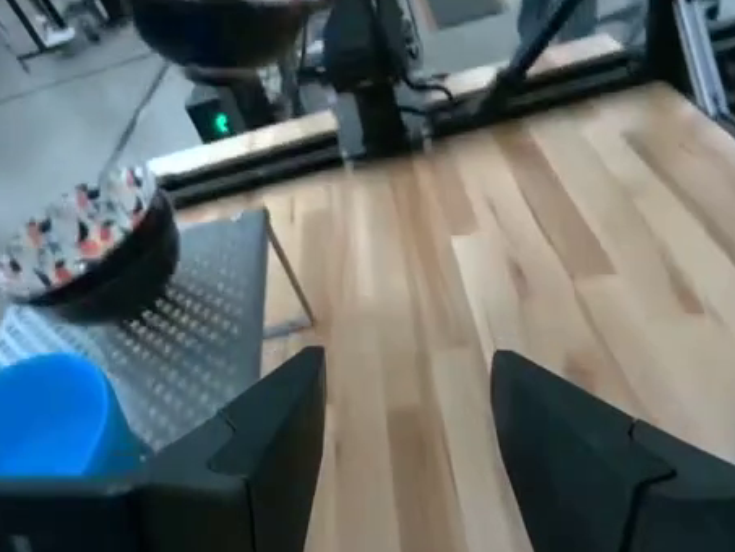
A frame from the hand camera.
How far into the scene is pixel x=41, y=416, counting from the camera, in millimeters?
282 mm.

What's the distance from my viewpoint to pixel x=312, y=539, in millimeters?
365 mm.

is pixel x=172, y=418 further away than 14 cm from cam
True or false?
True.

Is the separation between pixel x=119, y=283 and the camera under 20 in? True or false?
True.

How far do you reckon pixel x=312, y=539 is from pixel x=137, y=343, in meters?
0.183 m.

